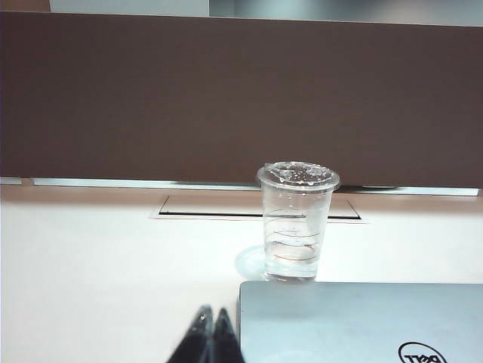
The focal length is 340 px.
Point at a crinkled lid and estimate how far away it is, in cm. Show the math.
Pixel: (294, 175)
Edges: (257, 172), (338, 179)
Span in the image = √((338 - 257)² + (179 - 172)²) = 81 px
Real span ≈ 9.2 cm
Distance = focal length × real span / span in the image = 340 × 9.2 / 81 = 38.6 cm
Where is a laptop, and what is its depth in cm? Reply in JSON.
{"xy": [312, 321], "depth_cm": 34.6}
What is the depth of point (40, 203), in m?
0.66
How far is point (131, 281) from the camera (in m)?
0.43
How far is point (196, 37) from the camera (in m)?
0.64
